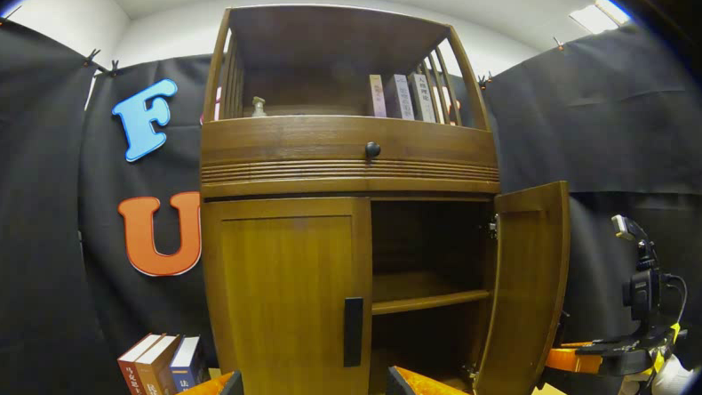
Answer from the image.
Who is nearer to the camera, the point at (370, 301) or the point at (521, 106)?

The point at (370, 301) is closer.

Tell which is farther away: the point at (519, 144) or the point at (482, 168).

The point at (519, 144), by depth.

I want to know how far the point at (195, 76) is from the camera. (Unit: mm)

Its depth is about 862 mm.

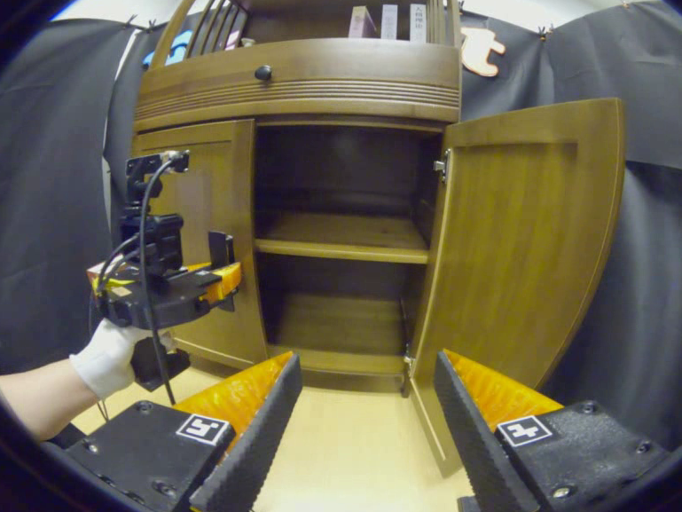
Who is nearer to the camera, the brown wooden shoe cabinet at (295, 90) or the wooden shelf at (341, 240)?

The brown wooden shoe cabinet is closer.

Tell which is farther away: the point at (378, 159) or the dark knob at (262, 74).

The point at (378, 159), by depth.

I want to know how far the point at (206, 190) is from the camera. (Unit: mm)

Its depth is about 417 mm.

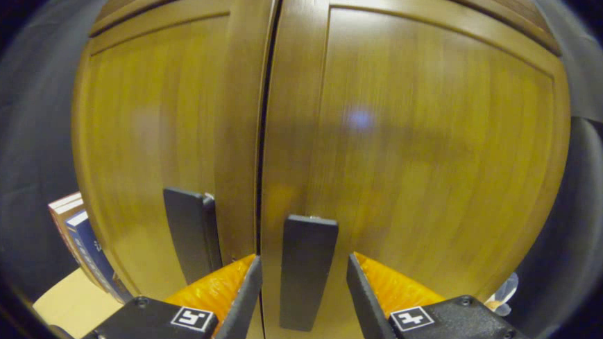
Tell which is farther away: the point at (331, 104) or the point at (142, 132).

The point at (142, 132), by depth.

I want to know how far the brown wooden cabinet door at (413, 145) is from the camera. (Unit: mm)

Its depth is about 128 mm.

